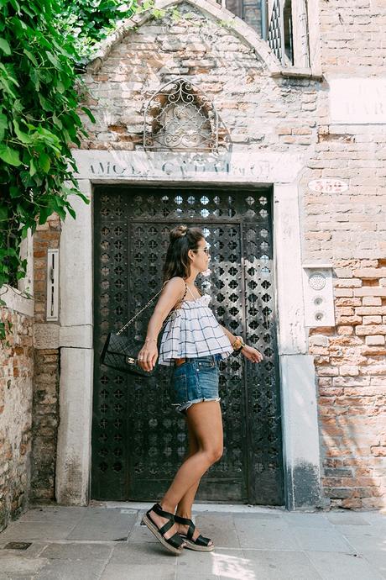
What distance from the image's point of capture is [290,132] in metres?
4.83

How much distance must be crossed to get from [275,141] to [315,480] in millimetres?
2857

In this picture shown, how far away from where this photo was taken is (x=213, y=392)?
3246 mm

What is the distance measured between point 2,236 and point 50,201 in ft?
1.25

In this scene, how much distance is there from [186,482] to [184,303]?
41.0 inches

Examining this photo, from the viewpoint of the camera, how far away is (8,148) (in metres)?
2.73

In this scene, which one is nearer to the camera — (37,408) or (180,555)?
(180,555)

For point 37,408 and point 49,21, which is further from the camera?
point 37,408

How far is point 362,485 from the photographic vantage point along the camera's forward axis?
441 cm

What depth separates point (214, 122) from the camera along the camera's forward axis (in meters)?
4.81

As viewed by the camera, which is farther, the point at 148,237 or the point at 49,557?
the point at 148,237

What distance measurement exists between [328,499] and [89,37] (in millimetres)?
4604

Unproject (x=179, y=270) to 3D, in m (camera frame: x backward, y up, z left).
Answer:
(-3.47, 0.12, 0.08)

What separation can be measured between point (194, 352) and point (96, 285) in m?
1.81

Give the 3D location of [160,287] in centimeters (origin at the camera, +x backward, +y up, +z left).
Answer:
(-481, 2, 28)

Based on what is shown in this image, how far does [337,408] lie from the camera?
4.50 metres

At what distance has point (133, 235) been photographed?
4863 mm

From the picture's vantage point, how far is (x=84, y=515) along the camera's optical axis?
4.07 meters

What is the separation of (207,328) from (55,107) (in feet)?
5.40

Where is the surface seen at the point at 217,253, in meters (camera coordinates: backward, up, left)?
(-4.88, 0.32, -0.22)

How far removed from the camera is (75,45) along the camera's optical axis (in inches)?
187
